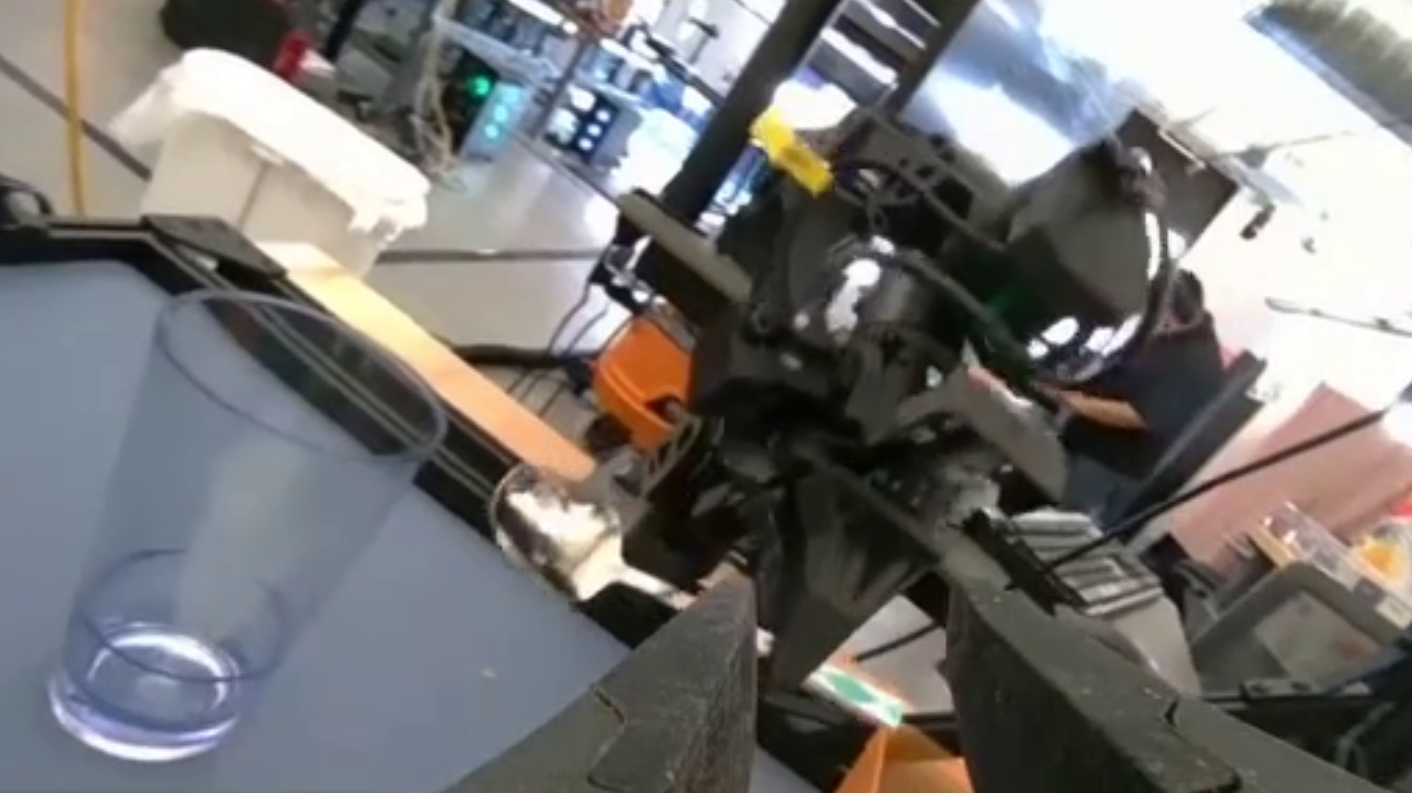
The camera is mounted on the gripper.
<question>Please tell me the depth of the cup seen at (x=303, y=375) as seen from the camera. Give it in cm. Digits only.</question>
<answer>30.3</answer>
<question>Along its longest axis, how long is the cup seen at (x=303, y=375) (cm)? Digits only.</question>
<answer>16.4</answer>
